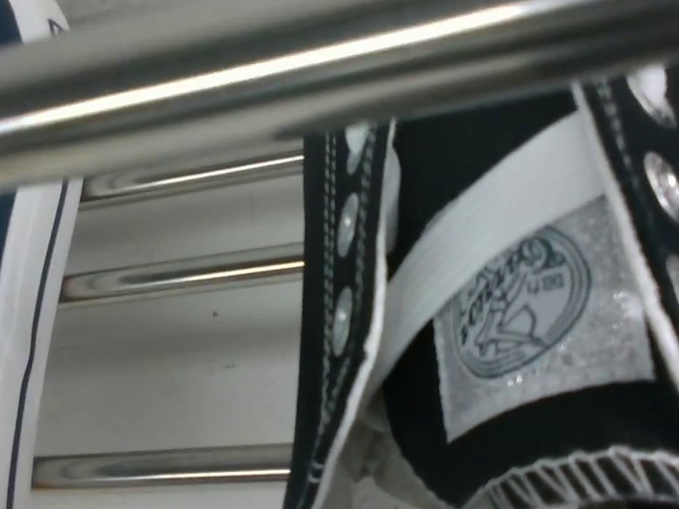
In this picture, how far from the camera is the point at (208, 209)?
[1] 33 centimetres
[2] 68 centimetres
[1]
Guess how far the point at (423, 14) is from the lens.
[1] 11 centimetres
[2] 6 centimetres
[2]
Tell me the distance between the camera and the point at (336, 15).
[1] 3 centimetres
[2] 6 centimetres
[2]
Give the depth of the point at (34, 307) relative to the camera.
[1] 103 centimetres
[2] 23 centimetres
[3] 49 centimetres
[2]
